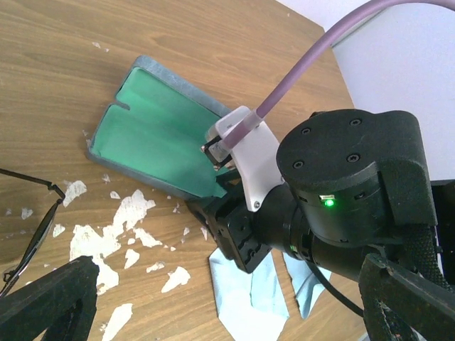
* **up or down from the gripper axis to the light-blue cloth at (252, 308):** down
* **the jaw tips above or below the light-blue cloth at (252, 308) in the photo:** above
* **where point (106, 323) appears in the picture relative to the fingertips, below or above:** below
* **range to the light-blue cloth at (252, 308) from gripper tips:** 0.264 m
